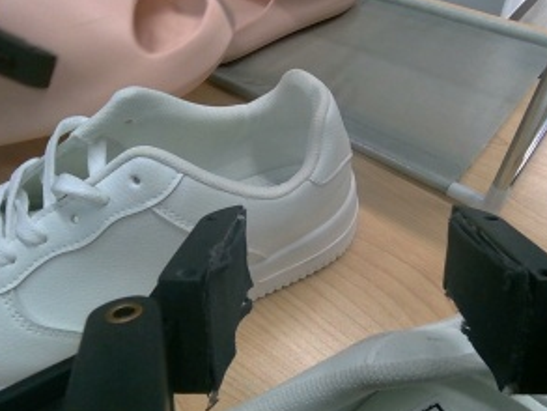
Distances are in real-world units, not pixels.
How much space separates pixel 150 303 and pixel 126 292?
0.124m

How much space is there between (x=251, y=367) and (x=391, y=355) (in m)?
0.122

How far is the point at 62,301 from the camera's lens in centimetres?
18.2

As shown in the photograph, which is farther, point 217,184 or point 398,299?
point 398,299

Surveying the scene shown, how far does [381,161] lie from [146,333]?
0.262m

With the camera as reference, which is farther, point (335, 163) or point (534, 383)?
point (335, 163)

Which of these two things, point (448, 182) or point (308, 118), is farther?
point (448, 182)

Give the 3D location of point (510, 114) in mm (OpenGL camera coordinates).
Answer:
(199, 76, -323)

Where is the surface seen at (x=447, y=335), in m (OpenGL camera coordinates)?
(0.044, -0.033, -0.099)

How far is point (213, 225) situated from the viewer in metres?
0.096

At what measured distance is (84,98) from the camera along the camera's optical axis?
27.9 centimetres

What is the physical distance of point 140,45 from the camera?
27.9 centimetres

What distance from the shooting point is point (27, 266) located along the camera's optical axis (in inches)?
7.05

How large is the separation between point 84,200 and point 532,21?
85.23 inches

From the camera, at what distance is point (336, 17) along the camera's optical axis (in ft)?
1.509

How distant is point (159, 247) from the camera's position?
0.181 meters

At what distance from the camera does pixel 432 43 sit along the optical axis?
1.333 feet

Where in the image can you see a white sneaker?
(441, 400)
